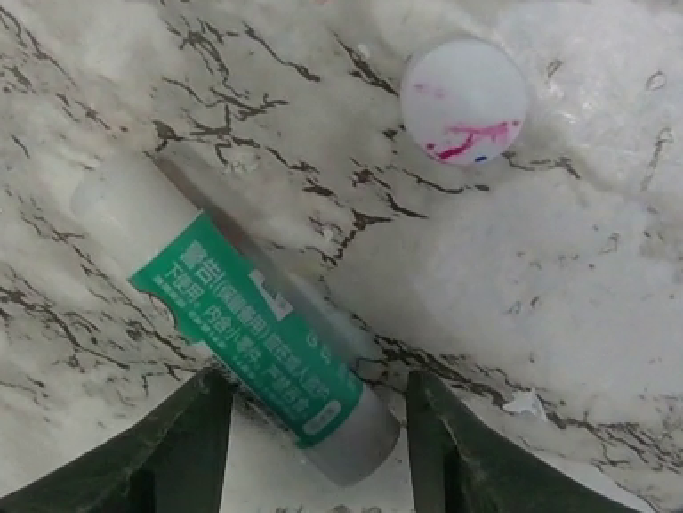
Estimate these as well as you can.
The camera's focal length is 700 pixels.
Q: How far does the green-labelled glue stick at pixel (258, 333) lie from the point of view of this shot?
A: I'd estimate 5.3 inches.
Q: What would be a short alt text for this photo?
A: Glue stick and round white object on marble-patterned surface
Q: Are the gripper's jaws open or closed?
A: Open, with a gap between them
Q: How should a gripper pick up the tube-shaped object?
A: Grip gently across its narrow width
